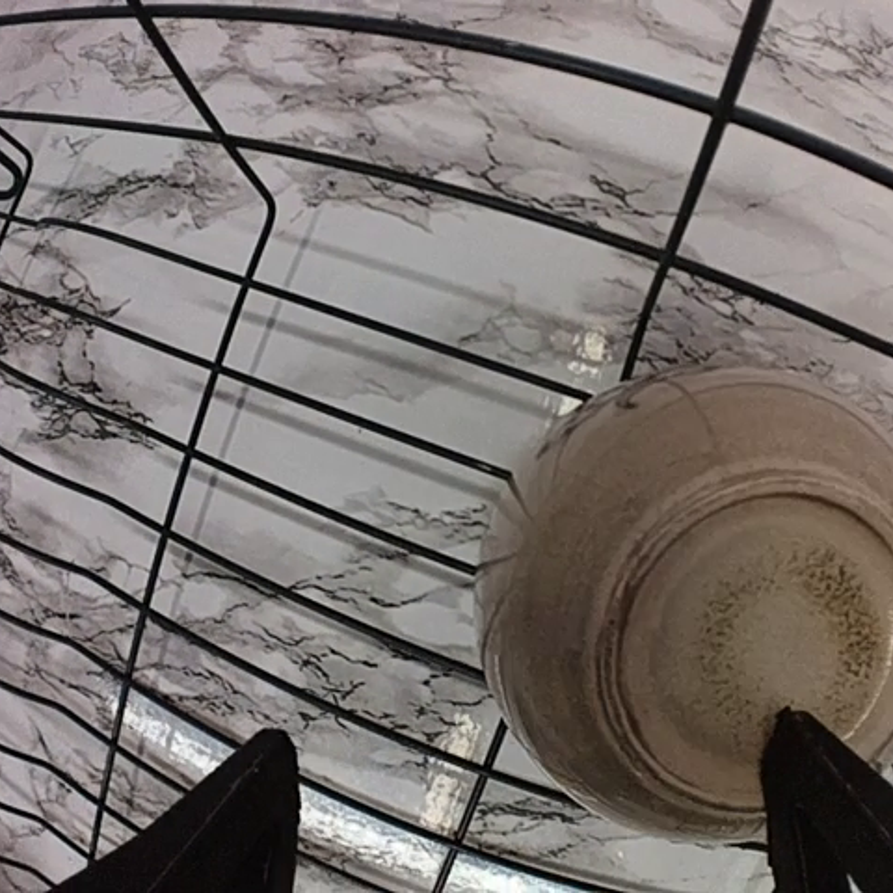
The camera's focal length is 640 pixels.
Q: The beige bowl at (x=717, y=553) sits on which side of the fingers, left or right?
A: Right.
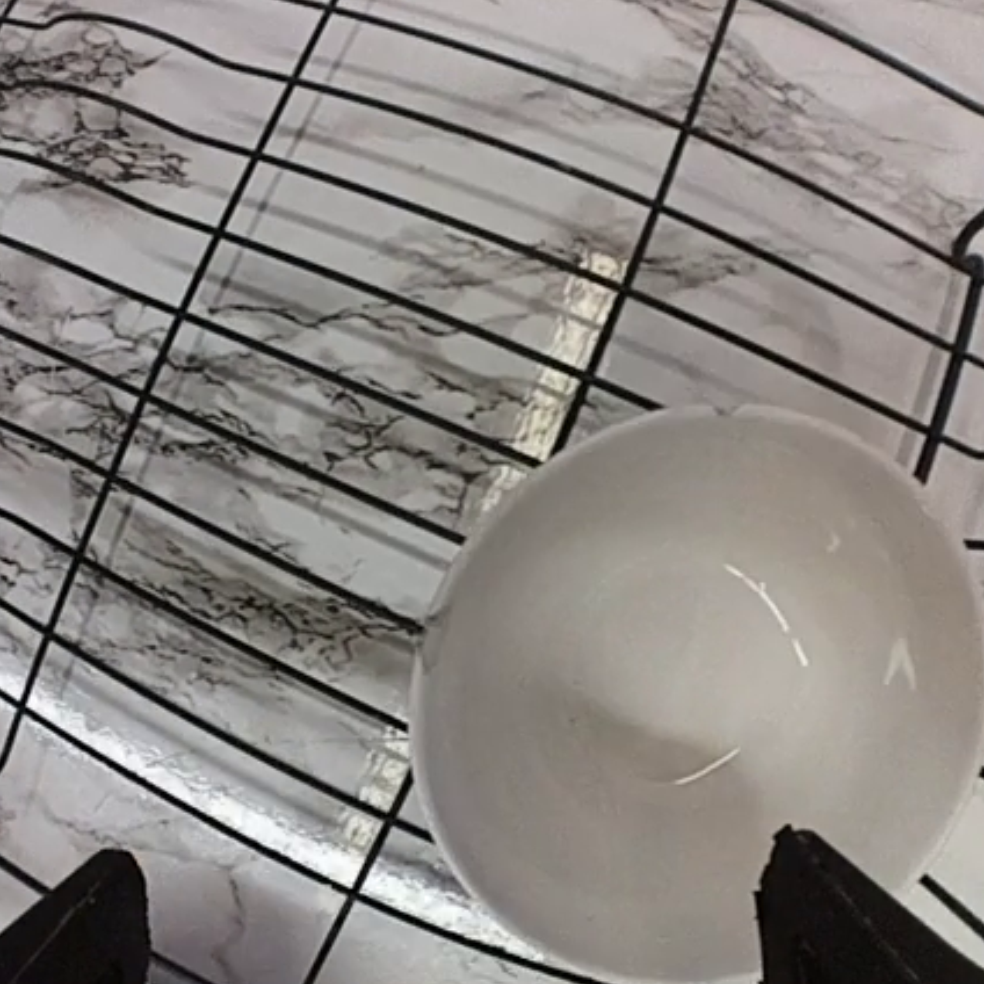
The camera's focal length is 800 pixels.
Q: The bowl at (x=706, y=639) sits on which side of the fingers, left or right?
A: Right.
